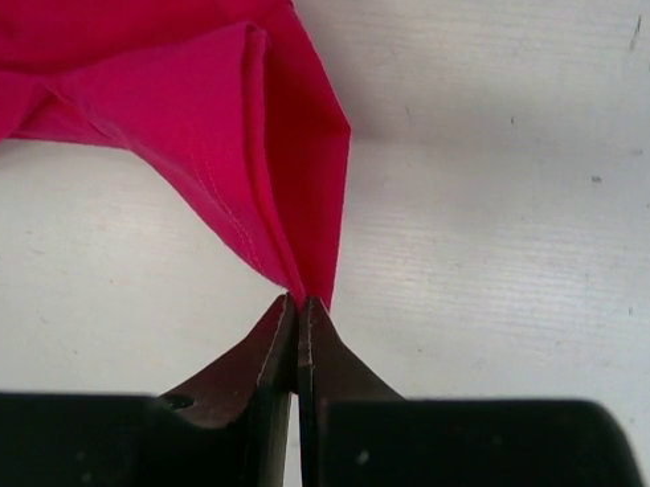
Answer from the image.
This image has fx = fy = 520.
Determine whether the surface at (19, 270) is located at a distance greater than 0.2 m from the camera. Reply YES or NO.
=> YES.
How far does the surface at (370, 175) lie from the point of view of this shot?
=> 0.291 m.
what depth is the surface at (102, 293) at
=> 0.363 m.
In this picture, how far from the camera is the surface at (560, 5)?
=> 0.246 m.
